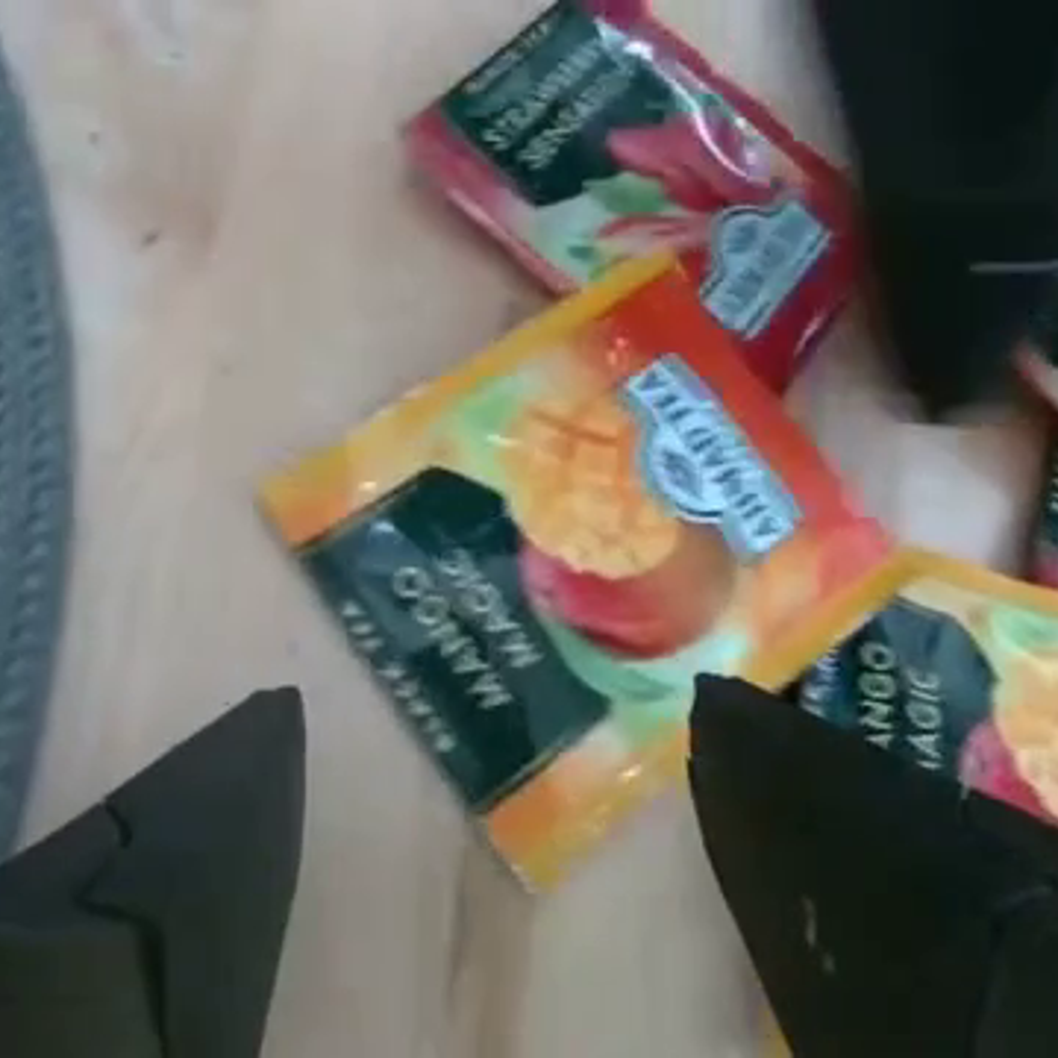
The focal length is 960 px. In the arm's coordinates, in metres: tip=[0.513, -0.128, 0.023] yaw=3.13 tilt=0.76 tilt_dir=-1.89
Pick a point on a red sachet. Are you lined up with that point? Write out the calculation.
Red sachet: at (601, 148)
Where the gripper would land if lowered straight down: (435, 736)
Error right in the picture ≈ 0.028 m
Error up in the picture ≈ 0.099 m
Picture right, in the arm's axes = (cos(yaw), sin(yaw)) = (cos(3.13), sin(3.13)) = (-1.000, 0.012)
Picture up, in the arm's axes = (-sin(yaw), cos(yaw)) = (-0.012, -1.000)
Move = error right × picture right + error up × picture up = 0.028 × (-1.000, 0.012) + 0.099 × (-0.012, -1.000) = (-0.029, -0.099) m
Target = tip + move = (0.513, -0.128) + (-0.029, -0.099) = (0.484, -0.227) m
Length of the move = √((-0.029)² + (-0.099)²) = 0.103 m
Lined up (within 0.02 m)? 0.103 ≥ 0.02, so no
